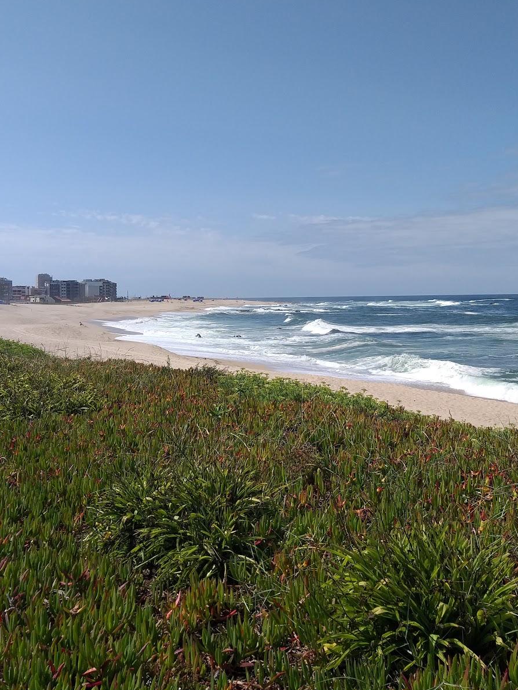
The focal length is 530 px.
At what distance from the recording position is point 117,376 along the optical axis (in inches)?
439

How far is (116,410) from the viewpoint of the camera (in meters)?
8.08

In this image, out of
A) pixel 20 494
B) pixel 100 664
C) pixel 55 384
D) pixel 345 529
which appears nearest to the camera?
pixel 100 664

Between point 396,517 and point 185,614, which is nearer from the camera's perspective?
point 185,614

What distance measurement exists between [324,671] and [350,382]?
18763mm

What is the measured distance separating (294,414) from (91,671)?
546 cm

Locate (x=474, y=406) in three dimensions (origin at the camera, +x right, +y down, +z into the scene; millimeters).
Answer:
(6980, 1958, 17750)

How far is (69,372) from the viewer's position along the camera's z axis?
37.8 ft

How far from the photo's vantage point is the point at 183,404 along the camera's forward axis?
27.9 ft

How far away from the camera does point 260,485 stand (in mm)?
4691

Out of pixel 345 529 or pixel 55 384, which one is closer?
pixel 345 529

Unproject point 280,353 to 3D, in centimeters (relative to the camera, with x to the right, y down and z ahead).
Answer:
(128, 50, 3297)

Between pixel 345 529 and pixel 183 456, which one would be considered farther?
pixel 183 456

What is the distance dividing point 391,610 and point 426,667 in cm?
28

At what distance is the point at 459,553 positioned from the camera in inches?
130

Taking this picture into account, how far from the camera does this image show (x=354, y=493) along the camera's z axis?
194 inches

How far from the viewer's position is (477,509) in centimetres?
437

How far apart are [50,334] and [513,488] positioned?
125 feet

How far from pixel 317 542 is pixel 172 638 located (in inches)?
54.0

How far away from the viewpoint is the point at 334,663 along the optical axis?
2.72m

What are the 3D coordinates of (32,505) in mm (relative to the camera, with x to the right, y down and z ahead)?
(-1977, 1398, 4622)

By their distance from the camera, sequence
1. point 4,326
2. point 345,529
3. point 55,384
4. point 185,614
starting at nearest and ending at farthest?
point 185,614
point 345,529
point 55,384
point 4,326

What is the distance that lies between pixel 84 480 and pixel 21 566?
5.35ft
